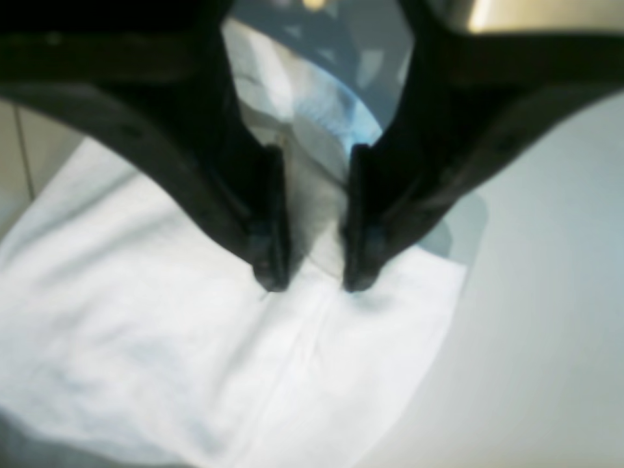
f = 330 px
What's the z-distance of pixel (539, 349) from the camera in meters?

about 0.11 m

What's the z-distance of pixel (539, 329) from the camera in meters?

about 0.11 m

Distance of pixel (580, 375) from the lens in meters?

about 0.11 m

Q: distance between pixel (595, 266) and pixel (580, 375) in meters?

about 0.03 m

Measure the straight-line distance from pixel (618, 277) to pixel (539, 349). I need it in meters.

about 0.03 m

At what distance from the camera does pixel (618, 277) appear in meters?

about 0.10 m

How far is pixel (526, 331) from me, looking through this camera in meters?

about 0.11 m

